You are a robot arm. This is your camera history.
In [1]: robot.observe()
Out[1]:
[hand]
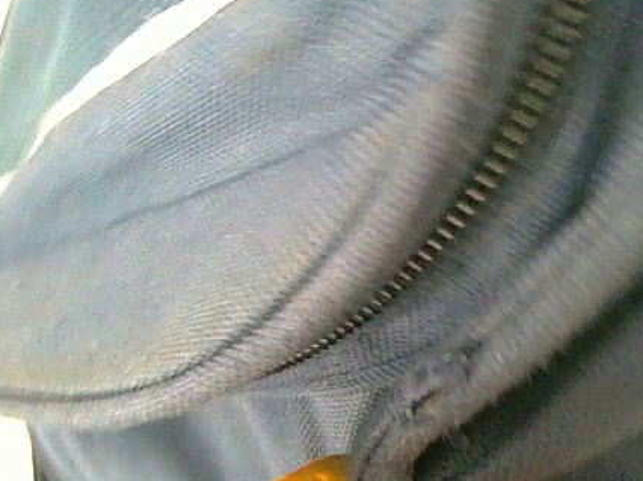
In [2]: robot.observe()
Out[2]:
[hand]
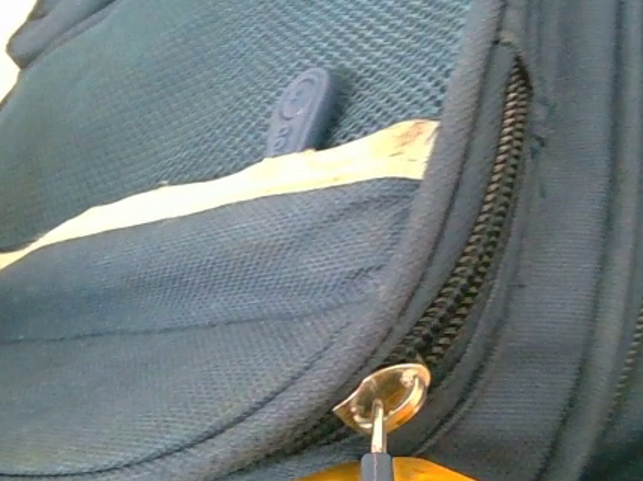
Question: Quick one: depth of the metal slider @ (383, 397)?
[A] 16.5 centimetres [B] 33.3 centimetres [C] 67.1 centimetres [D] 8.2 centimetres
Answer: [D]

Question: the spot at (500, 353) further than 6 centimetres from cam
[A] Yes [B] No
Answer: [A]

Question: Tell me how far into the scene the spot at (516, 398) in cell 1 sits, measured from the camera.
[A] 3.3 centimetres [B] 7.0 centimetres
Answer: [B]

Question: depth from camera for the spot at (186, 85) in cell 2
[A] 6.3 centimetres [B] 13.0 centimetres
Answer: [B]

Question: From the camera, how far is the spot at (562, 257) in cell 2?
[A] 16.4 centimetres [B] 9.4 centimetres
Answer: [B]

